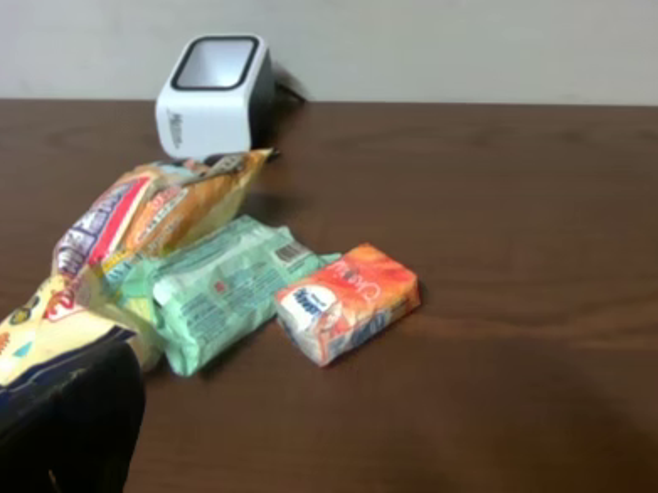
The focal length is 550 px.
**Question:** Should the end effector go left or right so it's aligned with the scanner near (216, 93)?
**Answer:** I'm going with left.

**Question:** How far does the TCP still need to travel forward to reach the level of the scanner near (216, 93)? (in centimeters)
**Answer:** Around 40.7 centimeters to go.

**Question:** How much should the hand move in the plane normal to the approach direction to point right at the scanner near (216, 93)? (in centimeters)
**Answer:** It's 17.5 centimeters to the left and 5.5 centimeters down in the gripper's frame.

